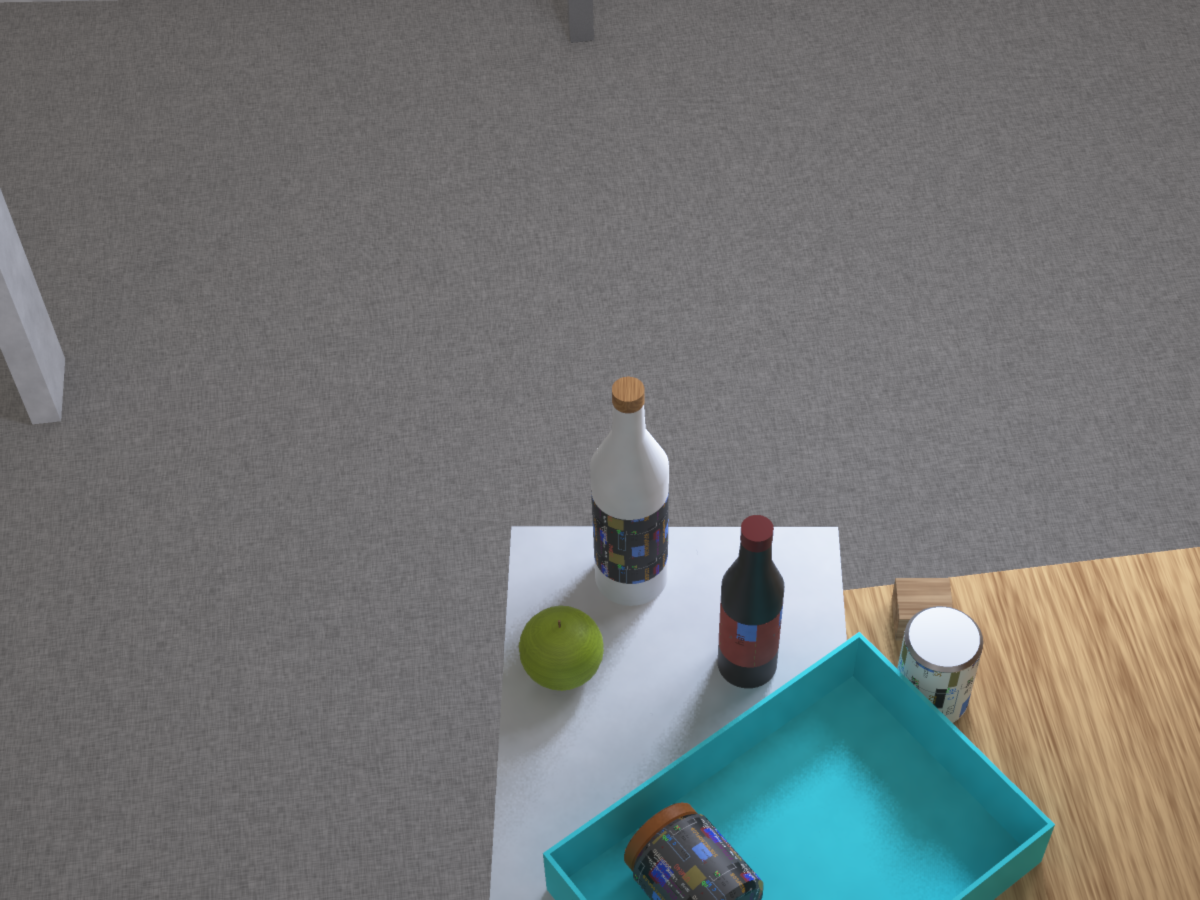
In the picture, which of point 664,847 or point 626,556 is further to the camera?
point 626,556

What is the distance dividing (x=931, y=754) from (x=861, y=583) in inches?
46.53

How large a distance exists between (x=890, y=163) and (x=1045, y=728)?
1.95 meters

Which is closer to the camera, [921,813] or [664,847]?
[664,847]

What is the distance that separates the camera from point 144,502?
3.09 m

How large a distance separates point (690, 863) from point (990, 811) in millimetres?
311

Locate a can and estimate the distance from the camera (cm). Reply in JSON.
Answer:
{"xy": [942, 657], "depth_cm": 172.6}

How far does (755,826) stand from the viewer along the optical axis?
1740 mm

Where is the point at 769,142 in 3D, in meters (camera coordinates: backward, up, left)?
(-3.603, 0.601, -0.331)

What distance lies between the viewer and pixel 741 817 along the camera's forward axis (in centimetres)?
174.6

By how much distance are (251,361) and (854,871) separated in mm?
1872

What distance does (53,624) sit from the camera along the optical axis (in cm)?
294.4

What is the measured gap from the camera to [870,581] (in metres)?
2.96

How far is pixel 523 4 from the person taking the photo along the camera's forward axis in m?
3.88

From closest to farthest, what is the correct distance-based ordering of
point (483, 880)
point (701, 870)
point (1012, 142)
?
point (701, 870) → point (483, 880) → point (1012, 142)

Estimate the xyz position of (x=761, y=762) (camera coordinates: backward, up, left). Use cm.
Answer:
(-178.2, -30.2, -15.6)

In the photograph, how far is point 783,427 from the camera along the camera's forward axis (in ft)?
10.37

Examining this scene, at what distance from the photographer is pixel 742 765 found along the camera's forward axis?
1.78 metres
